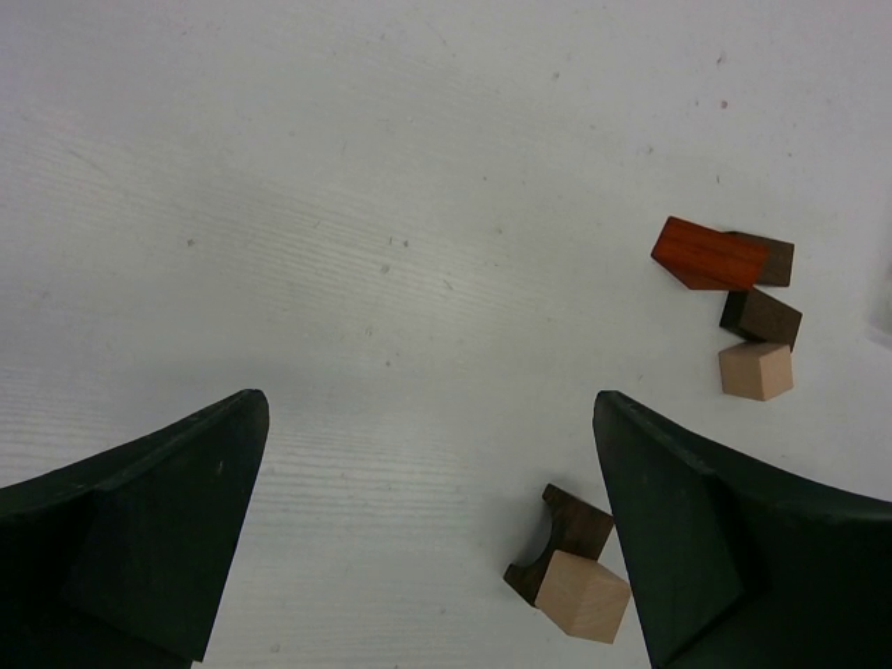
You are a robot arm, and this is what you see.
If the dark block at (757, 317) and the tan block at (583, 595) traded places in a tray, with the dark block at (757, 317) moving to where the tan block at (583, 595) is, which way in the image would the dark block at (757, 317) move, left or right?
left
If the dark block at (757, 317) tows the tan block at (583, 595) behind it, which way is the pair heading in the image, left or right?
right
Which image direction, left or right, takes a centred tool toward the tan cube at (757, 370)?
right
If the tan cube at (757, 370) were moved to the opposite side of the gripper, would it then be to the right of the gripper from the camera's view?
no
